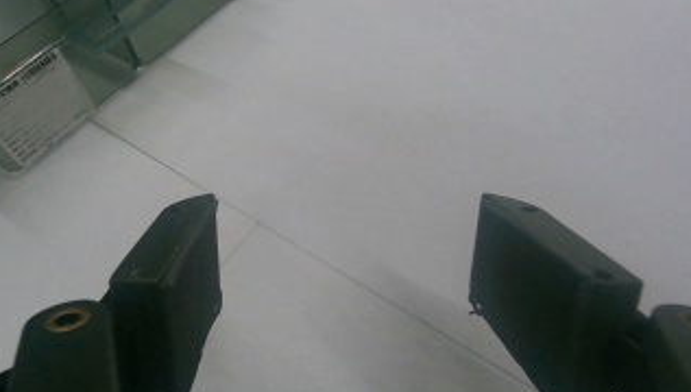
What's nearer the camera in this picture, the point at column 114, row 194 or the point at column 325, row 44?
point at column 114, row 194
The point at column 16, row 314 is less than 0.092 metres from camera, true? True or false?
false
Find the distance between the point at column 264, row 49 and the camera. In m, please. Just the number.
0.193
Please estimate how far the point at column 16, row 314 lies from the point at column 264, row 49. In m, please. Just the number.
0.131
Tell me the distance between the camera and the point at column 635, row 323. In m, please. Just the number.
0.069
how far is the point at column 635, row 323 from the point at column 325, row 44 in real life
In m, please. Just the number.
0.153
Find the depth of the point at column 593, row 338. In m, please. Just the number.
0.070
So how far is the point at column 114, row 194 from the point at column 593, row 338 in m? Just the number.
0.144
